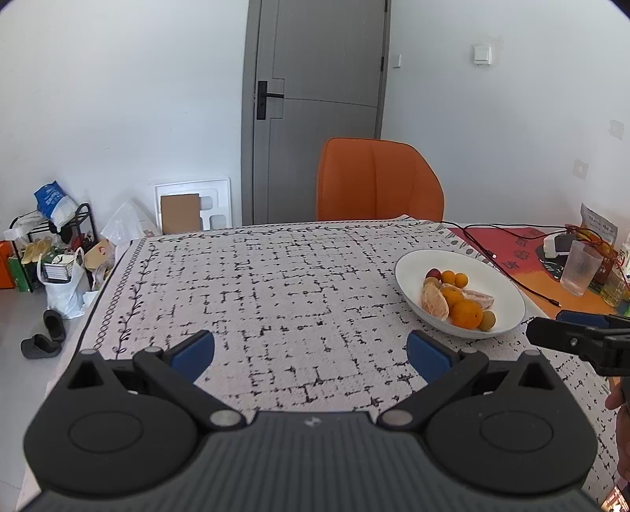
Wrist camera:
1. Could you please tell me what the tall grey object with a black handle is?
A door
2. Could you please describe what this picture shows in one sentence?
A black robotic gripper with blue pads faces a table covered with a black-and-white patterned cloth, on which a white dish of fruit sits near some clutter, with a chair and a grey door behind.
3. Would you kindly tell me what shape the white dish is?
The white dish is oval.
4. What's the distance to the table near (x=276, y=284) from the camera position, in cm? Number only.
41
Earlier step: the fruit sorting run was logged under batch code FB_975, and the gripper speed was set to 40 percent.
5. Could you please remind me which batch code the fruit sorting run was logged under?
The run was logged under batch code FB_975.
